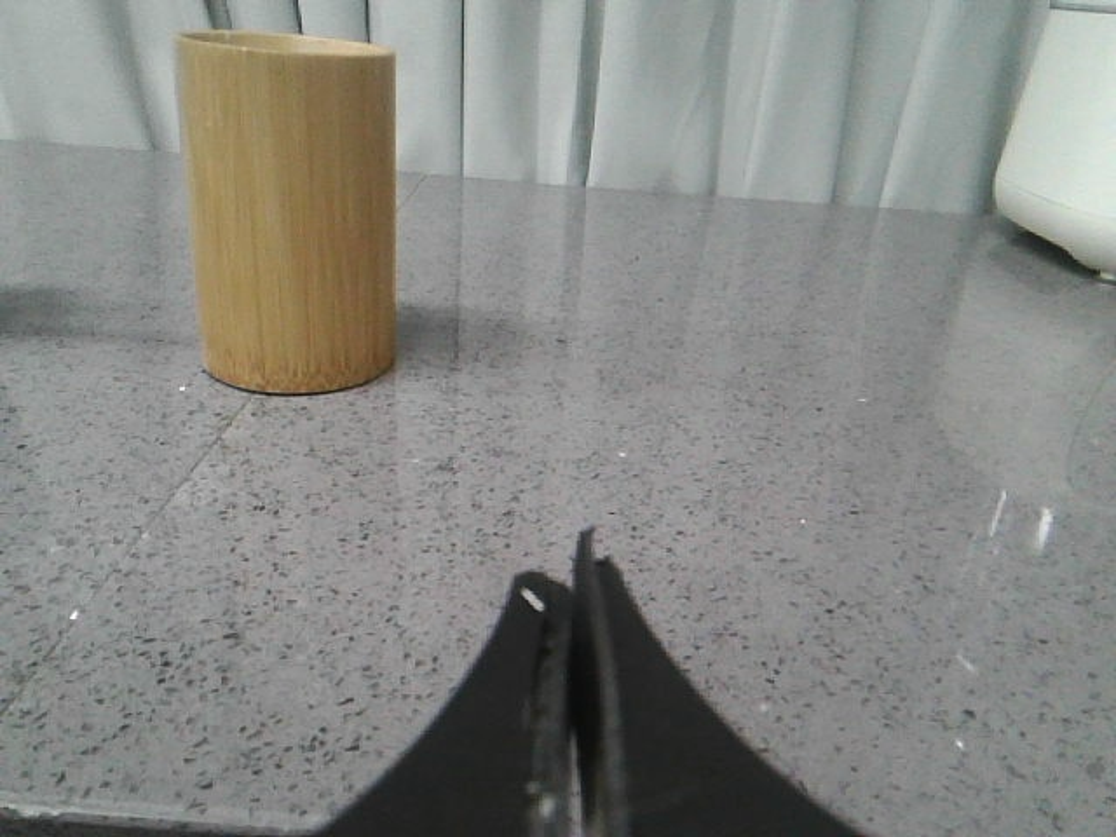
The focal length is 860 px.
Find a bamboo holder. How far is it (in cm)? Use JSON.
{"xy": [288, 210], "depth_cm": 31.6}
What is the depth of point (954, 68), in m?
0.686
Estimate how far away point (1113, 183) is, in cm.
53.8
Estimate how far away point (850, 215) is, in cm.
72.2
